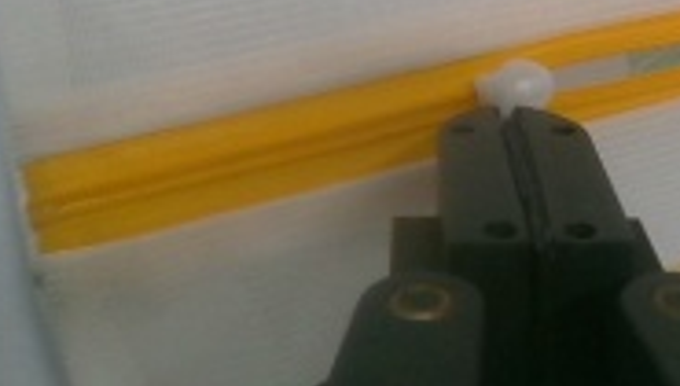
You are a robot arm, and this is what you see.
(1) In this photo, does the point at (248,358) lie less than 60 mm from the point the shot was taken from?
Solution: nope
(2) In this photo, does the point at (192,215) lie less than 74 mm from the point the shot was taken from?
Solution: nope
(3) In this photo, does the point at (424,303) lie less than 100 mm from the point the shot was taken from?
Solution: yep
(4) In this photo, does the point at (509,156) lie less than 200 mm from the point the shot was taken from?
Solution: yep
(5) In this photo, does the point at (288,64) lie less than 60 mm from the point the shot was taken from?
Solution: nope
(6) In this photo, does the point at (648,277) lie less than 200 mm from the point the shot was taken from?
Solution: yep
